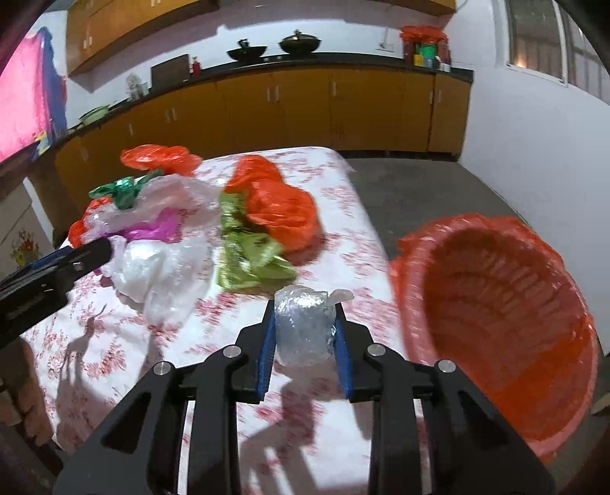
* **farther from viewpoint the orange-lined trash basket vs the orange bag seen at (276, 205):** The orange-lined trash basket
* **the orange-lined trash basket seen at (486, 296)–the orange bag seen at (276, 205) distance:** 12.8 in
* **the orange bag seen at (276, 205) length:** 3.1 in
